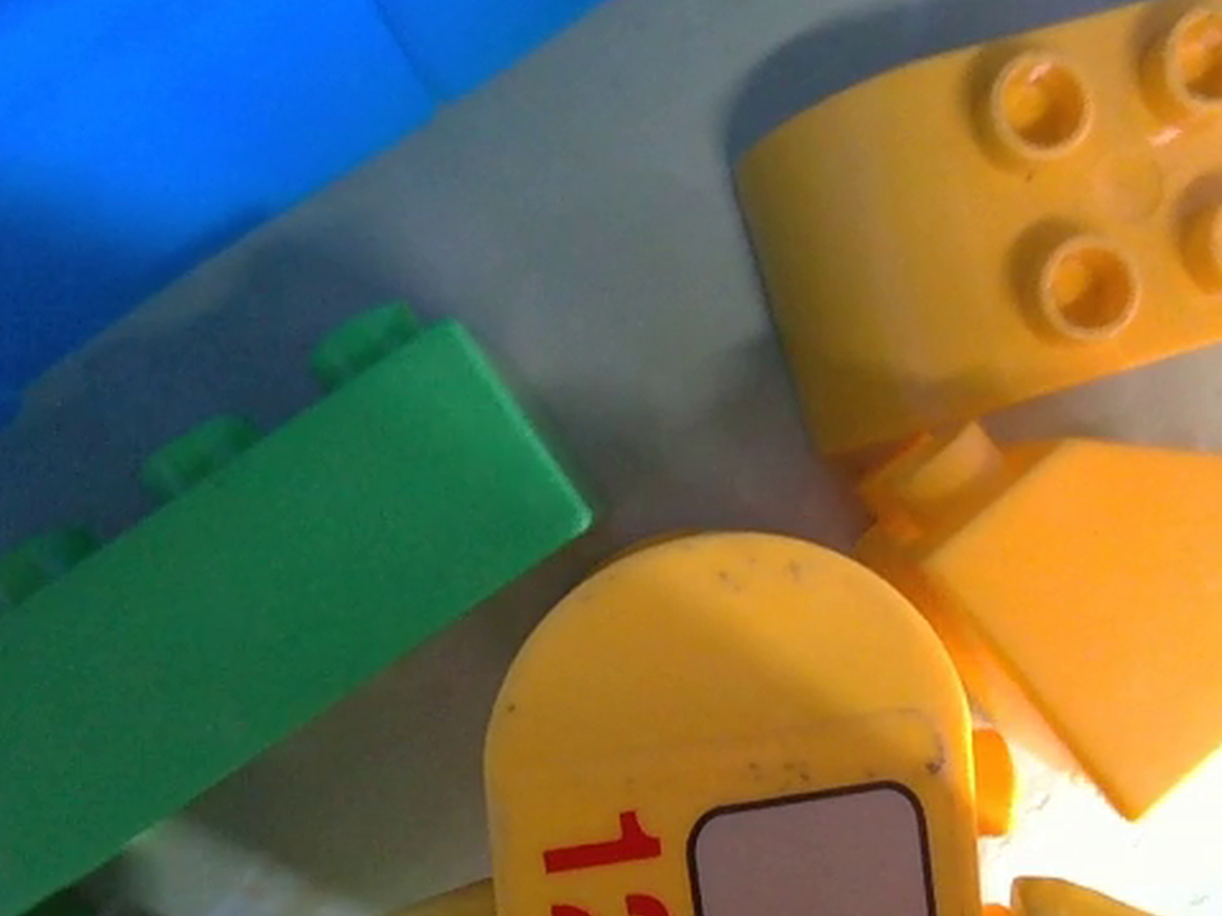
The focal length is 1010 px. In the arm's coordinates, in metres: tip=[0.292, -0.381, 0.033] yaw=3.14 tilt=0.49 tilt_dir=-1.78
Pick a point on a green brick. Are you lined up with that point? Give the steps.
Green brick: at (223, 636)
Spot straight below the gripper: (769, 871)
Gap right in the picture ≈ -0.043 m
Gap up in the picture ≈ 0.024 m
Picture right, in the arm's axes = (cos(yaw), sin(yaw)) = (cos(3.14), sin(3.14)) = (-1.000, 0.002)
Picture up, in the arm's axes = (-sin(yaw), cos(yaw)) = (-0.002, -1.000)
Move = gap right × picture right + gap up × picture up = -0.043 × (-1.000, 0.002) + 0.024 × (-0.002, -1.000) = (0.043, -0.024) m
Target = tip + move = (0.292, -0.381) + (0.043, -0.024) = (0.335, -0.405) m
Length of the move = √(0.043² + (-0.024)²) = 0.049 m
Lined up (within 0.02 m)? 0.049 ≥ 0.02, so no
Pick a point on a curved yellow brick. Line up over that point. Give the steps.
Curved yellow brick: at (1065, 202)
Spot straight below the gripper: (769, 871)
Gap right in the picture ≈ 0.025 m
Gap up in the picture ≈ 0.062 m
Picture right, in the arm's axes = (cos(yaw), sin(yaw)) = (cos(3.14), sin(3.14)) = (-1.000, 0.002)
Picture up, in the arm's axes = (-sin(yaw), cos(yaw)) = (-0.002, -1.000)
Move = gap right × picture right + gap up × picture up = 0.025 × (-1.000, 0.002) + 0.062 × (-0.002, -1.000) = (-0.025, -0.062) m
Target = tip + move = (0.292, -0.381) + (-0.025, -0.062) = (0.267, -0.443) m
Length of the move = √((-0.025)² + (-0.062)²) = 0.067 m
Lined up to begin with (within 0.02 m)? 0.067 ≥ 0.02, so no
